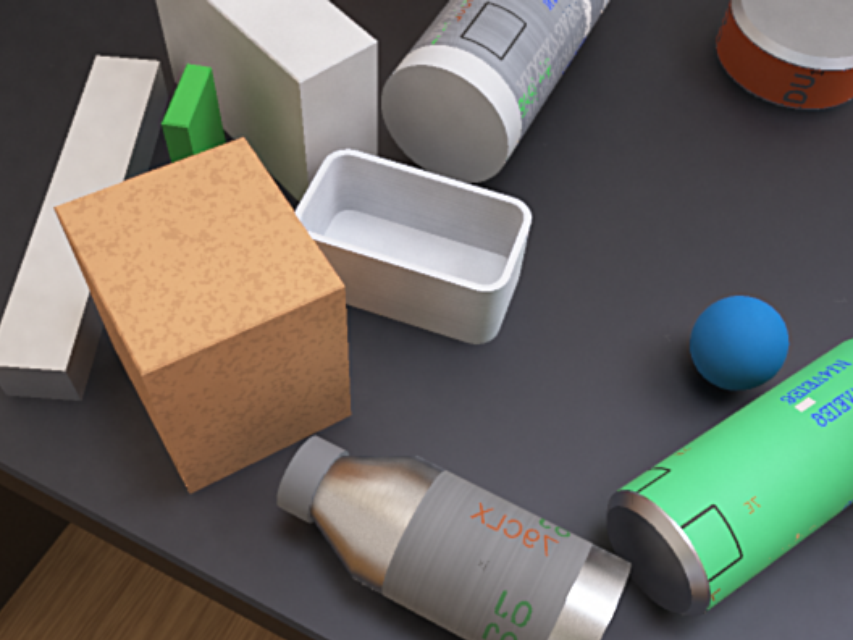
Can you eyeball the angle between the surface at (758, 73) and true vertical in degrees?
0°
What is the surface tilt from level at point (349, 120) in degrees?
90°
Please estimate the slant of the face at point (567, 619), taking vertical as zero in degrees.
64°
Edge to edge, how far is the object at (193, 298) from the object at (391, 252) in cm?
1.4 cm
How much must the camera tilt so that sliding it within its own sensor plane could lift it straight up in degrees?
55°
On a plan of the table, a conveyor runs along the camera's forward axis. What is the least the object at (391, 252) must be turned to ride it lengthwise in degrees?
74°
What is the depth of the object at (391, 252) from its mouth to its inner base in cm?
3.7 cm
